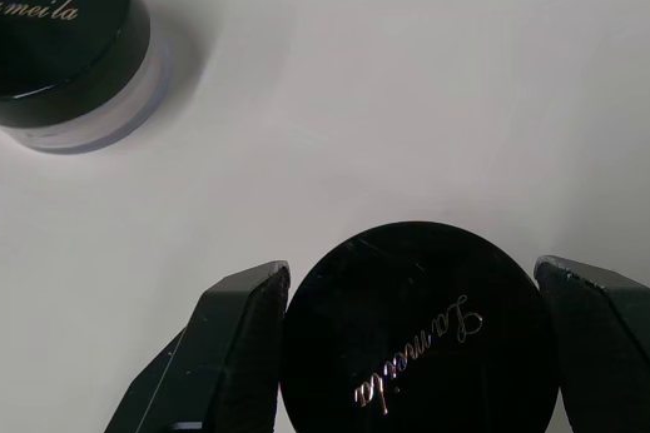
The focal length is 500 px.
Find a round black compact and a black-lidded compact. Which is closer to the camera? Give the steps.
Round black compact: pixel (420, 366), depth ≈ 7.9 cm
Black-lidded compact: pixel (69, 56), depth ≈ 11.9 cm
Comparison: 7.9 < 11.9
Answer: round black compact
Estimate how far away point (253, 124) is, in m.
0.14
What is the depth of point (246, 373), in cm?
6.6
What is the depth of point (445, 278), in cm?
8.4
